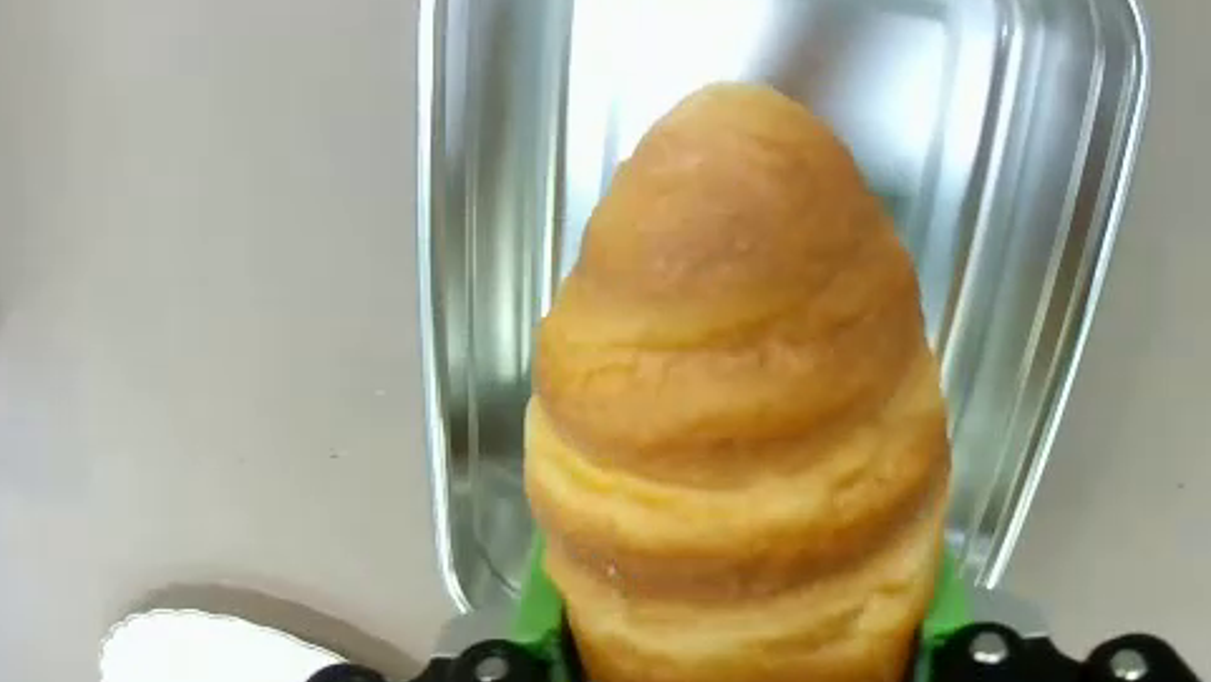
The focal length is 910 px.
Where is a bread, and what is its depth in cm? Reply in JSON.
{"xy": [736, 454], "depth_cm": 9.5}
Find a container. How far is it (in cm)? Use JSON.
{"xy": [456, 179], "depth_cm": 17.1}
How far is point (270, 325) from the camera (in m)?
0.247
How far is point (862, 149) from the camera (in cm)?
20.4
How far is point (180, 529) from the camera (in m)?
0.292
